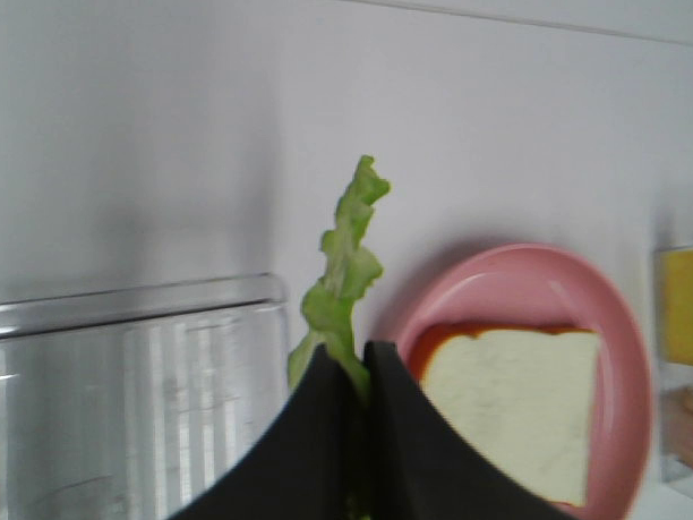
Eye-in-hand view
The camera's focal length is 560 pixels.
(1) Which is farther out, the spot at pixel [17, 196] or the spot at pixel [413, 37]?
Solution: the spot at pixel [413, 37]
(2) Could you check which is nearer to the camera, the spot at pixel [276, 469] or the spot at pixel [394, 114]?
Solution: the spot at pixel [276, 469]
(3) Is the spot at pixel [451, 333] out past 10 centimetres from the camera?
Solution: yes
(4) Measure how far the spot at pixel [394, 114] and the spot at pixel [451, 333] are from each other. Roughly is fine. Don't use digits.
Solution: thirteen centimetres
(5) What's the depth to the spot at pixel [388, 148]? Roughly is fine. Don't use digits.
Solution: thirty-three centimetres
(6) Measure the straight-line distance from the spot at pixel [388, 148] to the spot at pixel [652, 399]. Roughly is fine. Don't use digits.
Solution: twenty-four centimetres
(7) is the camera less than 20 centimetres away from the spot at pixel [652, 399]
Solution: no
